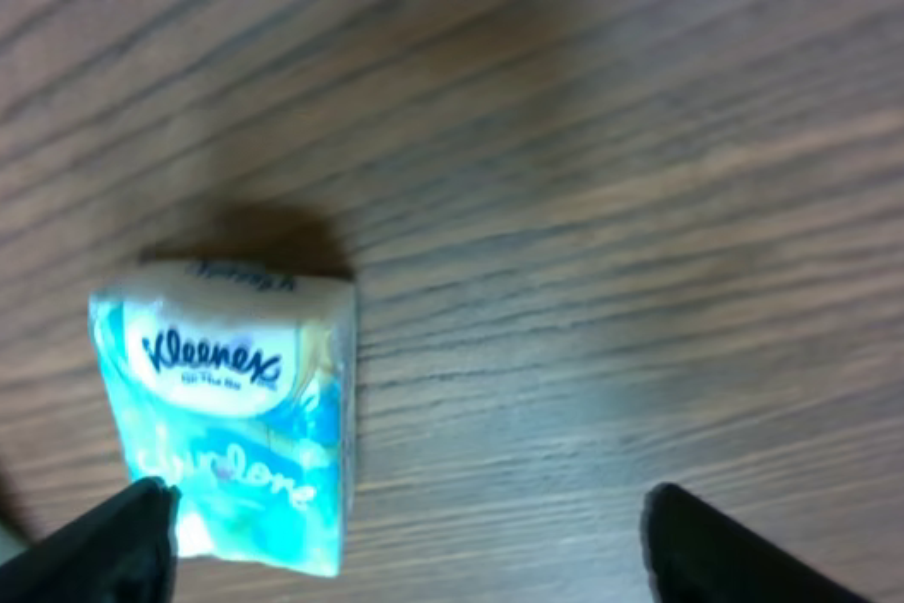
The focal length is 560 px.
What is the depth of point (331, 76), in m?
0.110
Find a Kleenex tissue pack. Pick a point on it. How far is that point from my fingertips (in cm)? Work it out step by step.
Where the fingertips would meet: pixel (423, 509), depth ≈ 9.5 cm
Kleenex tissue pack: pixel (221, 336), depth ≈ 10.9 cm
Ahead = object depth − fingertip depth = 10.9 − 9.5 = 1.4 cm
Right of the fingertips ≈ -4.0 cm
Down from the fingertips ≈ -2.9 cm
Straight-line distance = √(ahead² + right² + down²) = √(1.4² + (-4.0)² + (-2.9)²) = 5.1 cm
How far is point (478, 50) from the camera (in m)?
0.107
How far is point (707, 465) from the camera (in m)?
0.157
